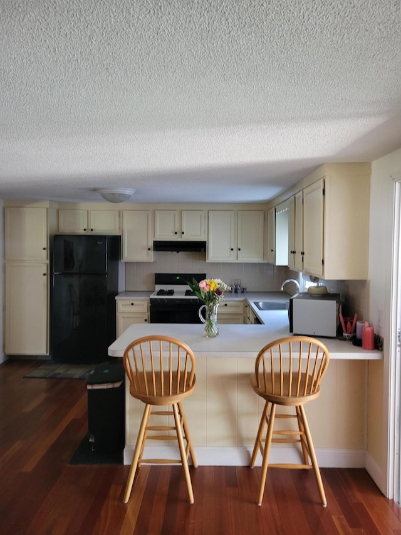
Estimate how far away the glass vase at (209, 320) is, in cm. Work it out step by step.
Opposite edges: (210, 304), (210, 337)
True span ~ 24.9 cm
Apparent span = 337 - 304 = 33 px
Focal length ~ 370 px
Depth = focal length * true span / apparent span = 370 * 24.9 / 33 = 279.2 cm
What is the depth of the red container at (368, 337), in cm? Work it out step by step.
Opposite edges: (368, 322), (368, 350)
True span ~ 18.9 cm
Apparent span = 350 - 322 = 28 px
Depth = focal length * true span / apparent span = 370 * 18.9 / 28 = 249.7 cm
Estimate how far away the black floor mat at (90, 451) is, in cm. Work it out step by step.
Opposite edges: (71, 458), (123, 458)
True span ~ 38.7 cm
Apparent span = 123 - 71 = 52 px
Depth = focal length * true span / apparent span = 370 * 38.7 / 52 = 275.4 cm
